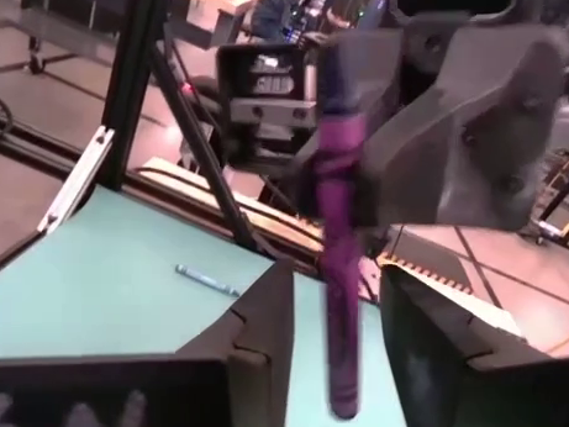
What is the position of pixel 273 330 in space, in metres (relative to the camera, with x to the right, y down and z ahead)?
(-0.002, 0.021, 0.071)

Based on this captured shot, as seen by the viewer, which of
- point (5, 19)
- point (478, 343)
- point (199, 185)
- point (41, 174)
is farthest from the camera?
point (5, 19)

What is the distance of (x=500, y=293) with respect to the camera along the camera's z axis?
2.655 m

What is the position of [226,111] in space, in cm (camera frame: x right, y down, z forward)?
(-2.6, -4.7, 18.5)

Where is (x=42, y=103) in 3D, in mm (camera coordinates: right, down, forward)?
(-1433, -656, 2443)

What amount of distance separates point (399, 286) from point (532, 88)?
7.2 cm

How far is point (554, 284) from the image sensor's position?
3.109 meters

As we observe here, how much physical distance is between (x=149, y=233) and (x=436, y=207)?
510 mm

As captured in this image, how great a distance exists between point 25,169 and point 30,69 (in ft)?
8.849

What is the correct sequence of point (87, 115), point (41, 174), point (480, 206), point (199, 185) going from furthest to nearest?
1. point (87, 115)
2. point (199, 185)
3. point (41, 174)
4. point (480, 206)

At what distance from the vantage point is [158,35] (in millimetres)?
484

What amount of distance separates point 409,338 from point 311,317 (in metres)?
0.474

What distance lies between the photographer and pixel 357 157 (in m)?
0.081

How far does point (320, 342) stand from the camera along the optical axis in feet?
1.675

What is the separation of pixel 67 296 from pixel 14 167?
0.812 feet

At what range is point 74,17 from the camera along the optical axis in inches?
123.80

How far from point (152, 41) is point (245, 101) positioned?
14.53 inches

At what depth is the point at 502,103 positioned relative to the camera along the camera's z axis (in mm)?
109

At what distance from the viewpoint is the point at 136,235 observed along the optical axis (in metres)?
0.547

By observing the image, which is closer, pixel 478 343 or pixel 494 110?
pixel 478 343

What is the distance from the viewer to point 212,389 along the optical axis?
1.54 inches

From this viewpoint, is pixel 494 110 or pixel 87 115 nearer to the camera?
pixel 494 110

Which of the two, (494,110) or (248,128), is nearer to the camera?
(494,110)
